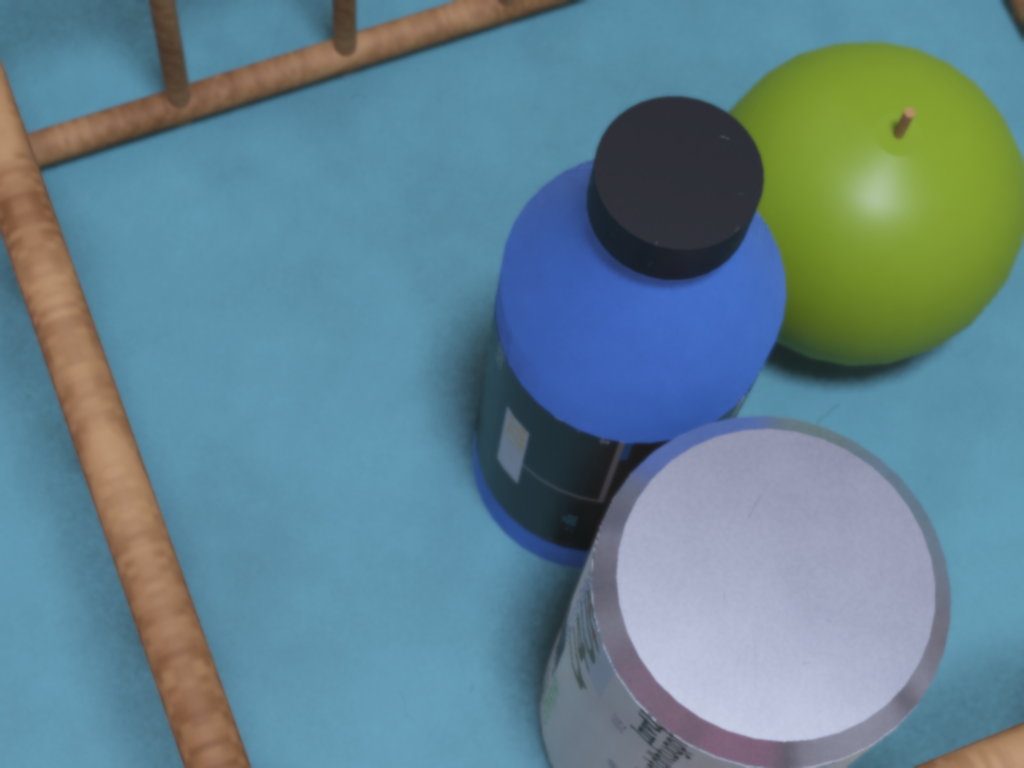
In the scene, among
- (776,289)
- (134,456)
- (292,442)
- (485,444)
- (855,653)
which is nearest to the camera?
(134,456)

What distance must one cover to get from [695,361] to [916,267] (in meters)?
0.097

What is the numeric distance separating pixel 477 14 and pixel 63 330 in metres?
0.240

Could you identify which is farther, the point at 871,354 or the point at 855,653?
the point at 871,354

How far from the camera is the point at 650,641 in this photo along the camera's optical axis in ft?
1.164

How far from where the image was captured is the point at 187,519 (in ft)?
1.584

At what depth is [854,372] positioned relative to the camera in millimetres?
509

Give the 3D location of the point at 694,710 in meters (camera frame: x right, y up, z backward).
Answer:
(0.032, -0.057, -0.351)

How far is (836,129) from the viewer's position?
0.453 m

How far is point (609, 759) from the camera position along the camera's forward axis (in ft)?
1.322

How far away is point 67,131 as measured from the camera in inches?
19.91

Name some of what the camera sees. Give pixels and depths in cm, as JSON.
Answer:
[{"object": "bottle", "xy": [623, 319], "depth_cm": 36.8}]

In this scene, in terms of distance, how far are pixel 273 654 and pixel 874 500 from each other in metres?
0.167

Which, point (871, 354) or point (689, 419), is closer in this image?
point (689, 419)

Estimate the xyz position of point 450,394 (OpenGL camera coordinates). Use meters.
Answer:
(-0.015, -0.003, -0.499)

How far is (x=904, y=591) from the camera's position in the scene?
36.1 cm

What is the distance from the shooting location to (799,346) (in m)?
0.478

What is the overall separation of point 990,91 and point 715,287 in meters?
0.207
